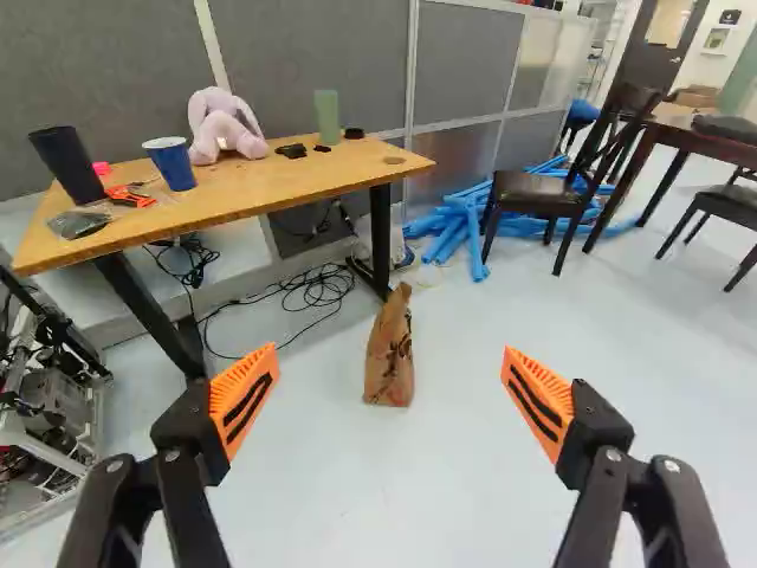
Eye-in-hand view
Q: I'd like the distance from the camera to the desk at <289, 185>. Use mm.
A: 783 mm.
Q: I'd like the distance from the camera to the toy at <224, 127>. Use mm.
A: 893 mm.
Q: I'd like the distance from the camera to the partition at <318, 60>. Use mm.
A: 1112 mm.
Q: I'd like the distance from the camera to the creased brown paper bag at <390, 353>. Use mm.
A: 898 mm.
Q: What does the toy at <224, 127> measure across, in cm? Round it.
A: 22 cm.
